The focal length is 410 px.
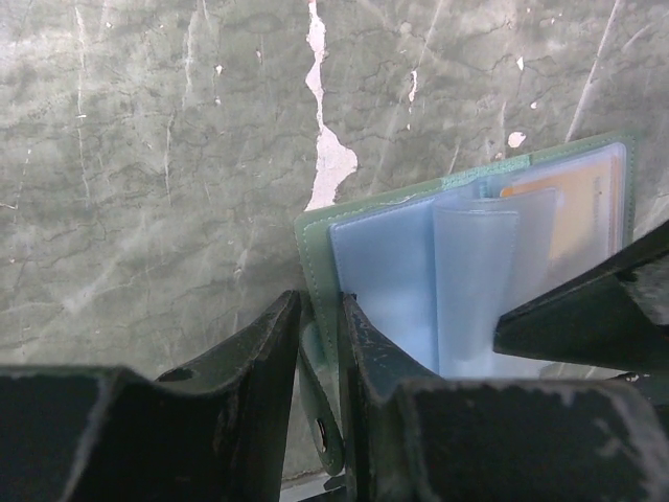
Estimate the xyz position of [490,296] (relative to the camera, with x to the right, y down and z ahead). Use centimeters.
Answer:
(6.3, 1.7, 16.4)

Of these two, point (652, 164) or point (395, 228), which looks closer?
point (395, 228)

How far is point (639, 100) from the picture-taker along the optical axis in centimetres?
18.4

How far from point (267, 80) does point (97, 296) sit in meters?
0.088

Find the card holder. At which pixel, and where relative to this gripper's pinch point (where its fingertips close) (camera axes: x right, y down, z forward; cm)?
(387, 261), offset (1.9, -1.6, 0.8)

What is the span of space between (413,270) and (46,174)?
0.126 meters

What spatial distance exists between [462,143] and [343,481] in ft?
0.430

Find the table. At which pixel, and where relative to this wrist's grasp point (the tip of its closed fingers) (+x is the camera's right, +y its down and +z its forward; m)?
(157, 158), offset (-0.056, -0.048, -0.023)

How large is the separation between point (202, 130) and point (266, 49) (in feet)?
0.107

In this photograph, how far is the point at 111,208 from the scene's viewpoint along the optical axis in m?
0.126

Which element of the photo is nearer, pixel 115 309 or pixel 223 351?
pixel 223 351

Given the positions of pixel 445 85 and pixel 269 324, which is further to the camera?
pixel 445 85

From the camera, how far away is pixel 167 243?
0.134 m

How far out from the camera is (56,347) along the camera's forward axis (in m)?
0.130

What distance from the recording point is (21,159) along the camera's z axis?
0.115m

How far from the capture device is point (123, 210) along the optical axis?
0.127 metres

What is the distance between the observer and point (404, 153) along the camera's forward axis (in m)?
0.153

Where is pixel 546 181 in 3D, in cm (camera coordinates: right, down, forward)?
(8.9, -3.0, 17.0)

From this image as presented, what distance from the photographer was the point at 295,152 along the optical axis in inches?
5.50
